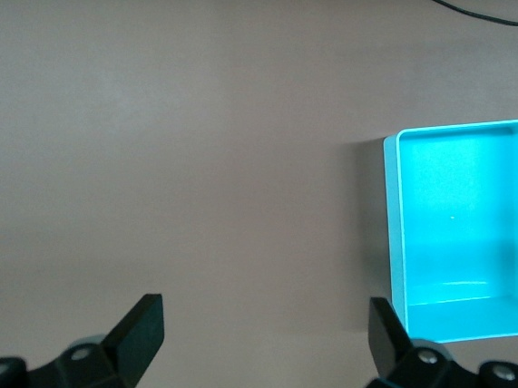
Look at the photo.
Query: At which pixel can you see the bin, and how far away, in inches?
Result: <392, 229>, 22.2 inches
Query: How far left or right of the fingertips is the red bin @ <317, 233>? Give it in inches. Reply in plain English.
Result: I'd need a view that shows the red bin, and this one doesn't.
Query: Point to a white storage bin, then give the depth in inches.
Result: This photo doesn't show any white storage bin.
